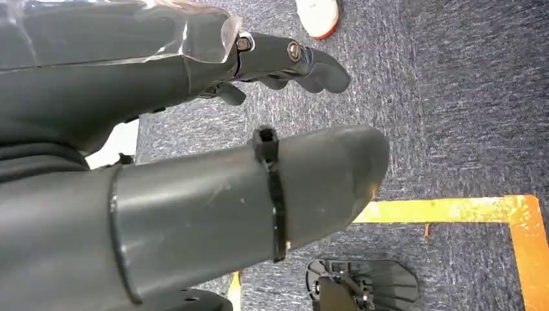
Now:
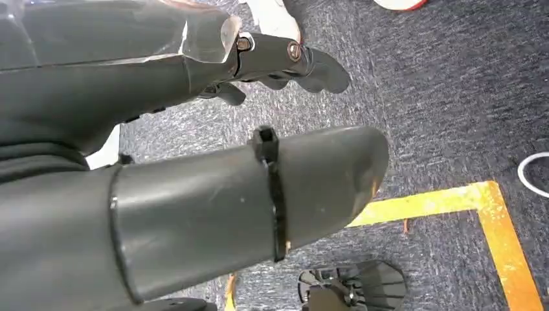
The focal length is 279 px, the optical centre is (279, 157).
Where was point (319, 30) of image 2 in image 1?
[359, 10]
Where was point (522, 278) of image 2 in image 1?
[546, 301]
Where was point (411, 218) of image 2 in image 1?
[434, 223]
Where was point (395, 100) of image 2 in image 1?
[434, 95]
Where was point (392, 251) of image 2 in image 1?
[408, 253]
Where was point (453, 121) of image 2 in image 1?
[497, 125]
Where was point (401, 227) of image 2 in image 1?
[422, 231]
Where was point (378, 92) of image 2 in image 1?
[416, 84]
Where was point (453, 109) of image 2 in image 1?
[499, 112]
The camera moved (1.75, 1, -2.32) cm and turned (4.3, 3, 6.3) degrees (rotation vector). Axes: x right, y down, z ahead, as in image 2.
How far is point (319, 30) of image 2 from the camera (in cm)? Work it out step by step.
Same point in image 1: (359, 10)
Lens distortion: small
Corrected for the turn = (359, 10) rotated by (-4.3, -3, -6.3) degrees = (326, 31)
Shift in x = 326 - 319 = 7 px, too small to triangulate
Depth by eye ~ 75.4 cm
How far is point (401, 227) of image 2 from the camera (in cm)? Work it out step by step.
Same point in image 1: (422, 231)
Lens distortion: small
Corrected for the turn = (422, 231) rotated by (-4.3, -3, -6.3) degrees = (415, 236)
Shift in x = 415 - 401 = 14 px
Pixels from centre = 415 - 279 = 136 px
Depth = (focal length * move right - pixels from centre * move ahead) / shift = (279 * 1.75 - 136 * (-2.32)) / 14 = (488.25 - (-315.52)) / 14 = 803.77 / 14 = 57.4 cm
